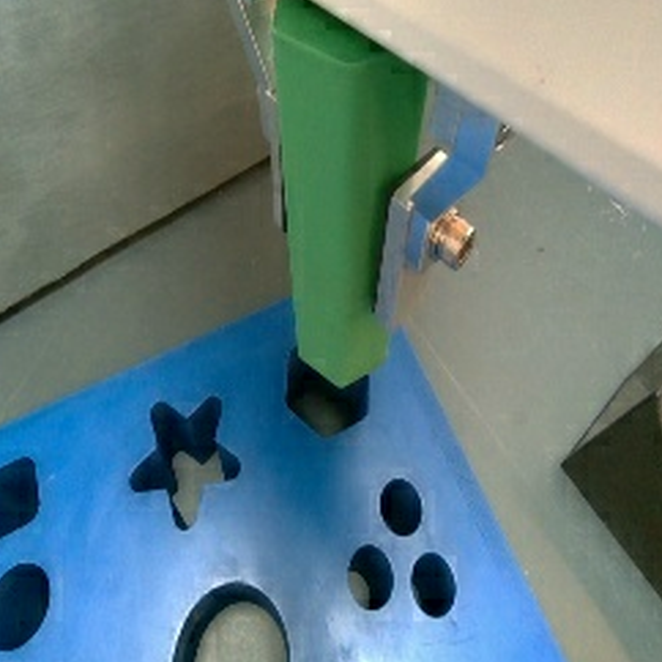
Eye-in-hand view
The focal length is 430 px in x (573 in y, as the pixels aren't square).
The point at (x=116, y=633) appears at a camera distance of 15 centimetres.
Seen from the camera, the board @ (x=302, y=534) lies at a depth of 18 centimetres.
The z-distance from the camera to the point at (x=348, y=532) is 18 centimetres.
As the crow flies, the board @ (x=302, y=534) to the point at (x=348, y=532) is 2 centimetres.
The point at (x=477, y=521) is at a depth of 19 centimetres.
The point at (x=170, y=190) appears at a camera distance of 29 centimetres.
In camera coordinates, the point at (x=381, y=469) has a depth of 19 centimetres.
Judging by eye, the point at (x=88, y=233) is 27 centimetres from the camera.
